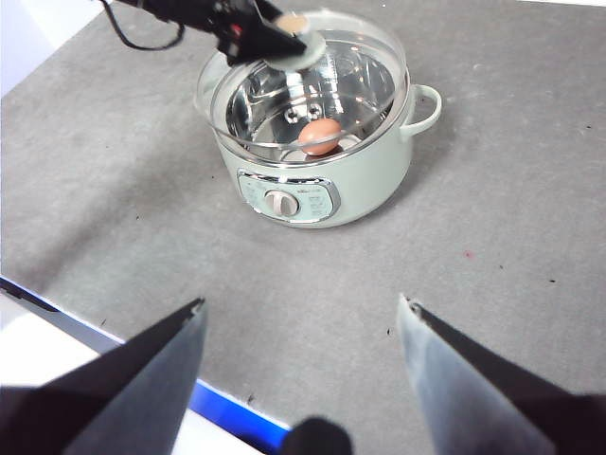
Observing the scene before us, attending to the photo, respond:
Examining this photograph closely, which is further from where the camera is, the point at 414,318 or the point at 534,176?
the point at 534,176

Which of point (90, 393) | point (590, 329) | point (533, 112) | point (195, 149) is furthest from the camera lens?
point (195, 149)

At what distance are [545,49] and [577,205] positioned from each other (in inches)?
11.46

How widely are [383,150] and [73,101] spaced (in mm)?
631

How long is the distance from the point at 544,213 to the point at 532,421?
49.9 centimetres

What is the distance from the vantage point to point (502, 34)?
2.269ft

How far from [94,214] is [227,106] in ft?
0.889

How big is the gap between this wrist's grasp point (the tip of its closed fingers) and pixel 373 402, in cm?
33.6

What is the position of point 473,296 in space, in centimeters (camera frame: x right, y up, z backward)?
(17.8, -7.6, -46.7)

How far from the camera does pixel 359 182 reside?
1.548 feet

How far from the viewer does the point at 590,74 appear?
613 millimetres

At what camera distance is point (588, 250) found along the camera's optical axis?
0.473m

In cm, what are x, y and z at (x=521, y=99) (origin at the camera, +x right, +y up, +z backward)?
(29.9, 18.1, -61.0)

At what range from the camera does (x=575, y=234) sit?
48.6 centimetres

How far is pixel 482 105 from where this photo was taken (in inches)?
24.27

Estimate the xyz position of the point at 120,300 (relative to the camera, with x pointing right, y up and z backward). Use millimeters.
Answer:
(-239, -94, -541)

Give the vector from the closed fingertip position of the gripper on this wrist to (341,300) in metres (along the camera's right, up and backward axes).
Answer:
(0.036, -0.060, -0.358)

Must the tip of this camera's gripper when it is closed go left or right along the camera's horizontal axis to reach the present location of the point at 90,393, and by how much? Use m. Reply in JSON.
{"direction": "left", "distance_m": 0.037}

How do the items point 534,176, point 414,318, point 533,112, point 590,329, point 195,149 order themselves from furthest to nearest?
point 195,149 → point 533,112 → point 534,176 → point 590,329 → point 414,318

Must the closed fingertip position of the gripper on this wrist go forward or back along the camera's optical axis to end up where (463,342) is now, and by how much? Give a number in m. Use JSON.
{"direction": "back", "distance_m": 0.031}

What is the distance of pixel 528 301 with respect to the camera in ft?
1.488

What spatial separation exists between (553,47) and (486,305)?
17.62 inches

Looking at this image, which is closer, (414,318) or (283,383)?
(414,318)

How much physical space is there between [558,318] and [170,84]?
0.696 meters

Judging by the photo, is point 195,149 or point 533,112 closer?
point 533,112

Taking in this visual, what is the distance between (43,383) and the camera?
49.5 centimetres

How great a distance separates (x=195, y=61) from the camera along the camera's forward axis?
796mm
